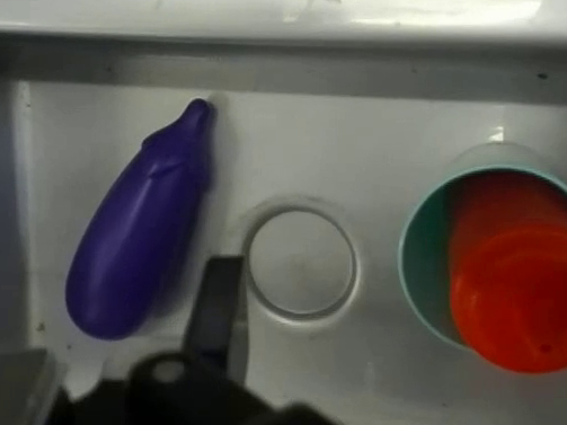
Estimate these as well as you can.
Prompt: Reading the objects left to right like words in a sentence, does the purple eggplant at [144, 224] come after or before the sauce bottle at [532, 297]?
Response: Before

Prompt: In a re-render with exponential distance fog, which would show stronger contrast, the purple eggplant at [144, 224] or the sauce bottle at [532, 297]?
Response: The sauce bottle

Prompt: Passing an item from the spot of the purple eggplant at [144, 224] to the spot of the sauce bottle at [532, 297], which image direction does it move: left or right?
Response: Right

